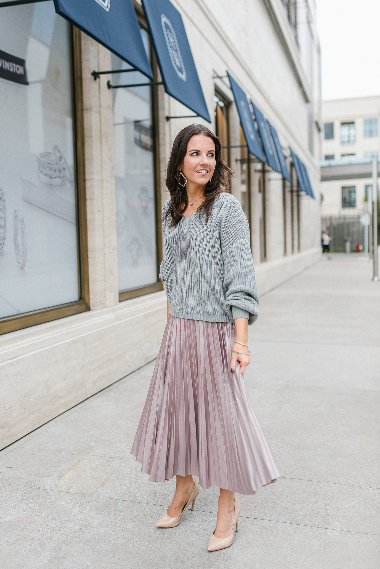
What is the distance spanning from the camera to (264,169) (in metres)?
13.6

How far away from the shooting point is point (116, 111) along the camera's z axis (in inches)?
230

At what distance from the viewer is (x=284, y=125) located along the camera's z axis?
57.2ft

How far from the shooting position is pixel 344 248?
1626 inches

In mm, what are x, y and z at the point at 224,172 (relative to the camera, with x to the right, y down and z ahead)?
(173, -566, 2551)

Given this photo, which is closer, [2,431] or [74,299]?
[2,431]

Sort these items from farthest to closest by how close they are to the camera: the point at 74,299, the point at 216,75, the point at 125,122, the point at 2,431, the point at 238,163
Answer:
1. the point at 238,163
2. the point at 216,75
3. the point at 125,122
4. the point at 74,299
5. the point at 2,431

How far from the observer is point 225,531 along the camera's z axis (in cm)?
242

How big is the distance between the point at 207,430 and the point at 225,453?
0.14 meters

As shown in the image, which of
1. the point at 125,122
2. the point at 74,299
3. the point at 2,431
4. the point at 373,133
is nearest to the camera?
the point at 2,431

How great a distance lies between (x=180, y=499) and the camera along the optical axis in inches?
103

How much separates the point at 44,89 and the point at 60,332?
7.12 ft

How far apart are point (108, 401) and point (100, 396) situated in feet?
0.60

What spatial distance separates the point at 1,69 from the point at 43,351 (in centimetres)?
223

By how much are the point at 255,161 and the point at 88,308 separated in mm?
7974

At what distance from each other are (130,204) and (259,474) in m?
4.40

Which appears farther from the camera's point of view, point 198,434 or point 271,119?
point 271,119

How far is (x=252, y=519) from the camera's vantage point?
2650 millimetres

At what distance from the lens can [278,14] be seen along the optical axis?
15.4 metres

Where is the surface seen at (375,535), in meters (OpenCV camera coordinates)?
(0.91, 1.23, 2.46)

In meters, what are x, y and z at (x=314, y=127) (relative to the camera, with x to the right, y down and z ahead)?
(6.90, -8.74, 28.02)

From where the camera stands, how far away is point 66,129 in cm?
484

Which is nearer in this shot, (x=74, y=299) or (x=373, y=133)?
(x=74, y=299)
